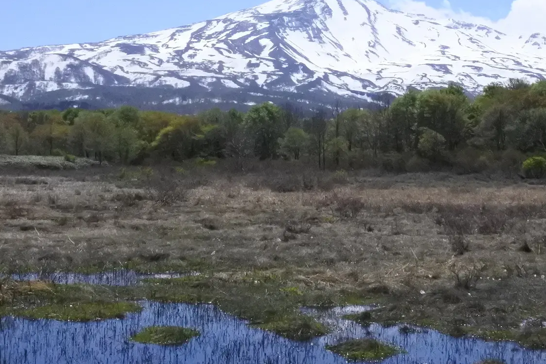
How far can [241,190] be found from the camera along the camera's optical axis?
47.5m

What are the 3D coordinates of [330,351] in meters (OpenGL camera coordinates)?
(1.02, -2.96, -13.47)

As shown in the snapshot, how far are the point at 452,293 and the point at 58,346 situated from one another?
327 inches

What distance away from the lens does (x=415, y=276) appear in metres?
18.9

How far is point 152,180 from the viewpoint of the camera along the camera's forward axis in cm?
5338

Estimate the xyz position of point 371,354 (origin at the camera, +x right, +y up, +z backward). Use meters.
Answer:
(1.68, -2.93, -13.09)

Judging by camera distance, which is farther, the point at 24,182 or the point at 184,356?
the point at 24,182

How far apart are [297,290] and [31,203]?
75.1 feet

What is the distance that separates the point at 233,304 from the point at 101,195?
1054 inches

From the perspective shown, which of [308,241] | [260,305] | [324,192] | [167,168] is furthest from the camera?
[167,168]

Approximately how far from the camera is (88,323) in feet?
50.6

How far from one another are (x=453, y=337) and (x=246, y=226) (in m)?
16.5

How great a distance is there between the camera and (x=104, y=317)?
51.7 ft

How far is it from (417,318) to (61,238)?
14.2 meters

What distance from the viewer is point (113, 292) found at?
18.1 m

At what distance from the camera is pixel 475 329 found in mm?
14591

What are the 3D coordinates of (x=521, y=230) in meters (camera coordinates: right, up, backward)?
(9.01, -1.77, -27.30)

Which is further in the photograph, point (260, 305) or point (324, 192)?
point (324, 192)

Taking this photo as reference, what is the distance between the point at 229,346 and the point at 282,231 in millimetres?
14212

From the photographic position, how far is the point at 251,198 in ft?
139

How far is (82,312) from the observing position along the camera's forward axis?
52.4ft

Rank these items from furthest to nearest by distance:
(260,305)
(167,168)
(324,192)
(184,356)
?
1. (167,168)
2. (324,192)
3. (260,305)
4. (184,356)
